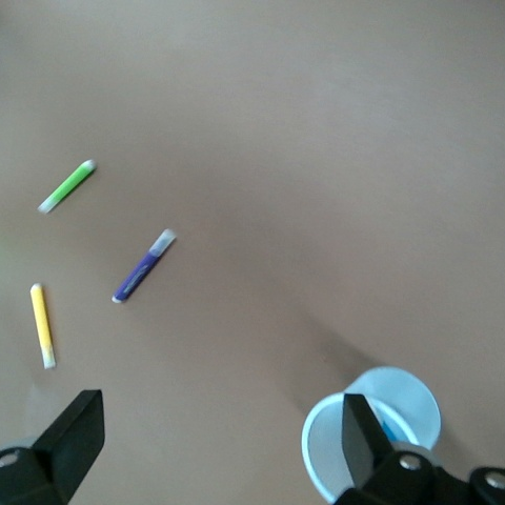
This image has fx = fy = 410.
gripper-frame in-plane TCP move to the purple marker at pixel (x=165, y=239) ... 95 millimeters left; 38 millimeters up
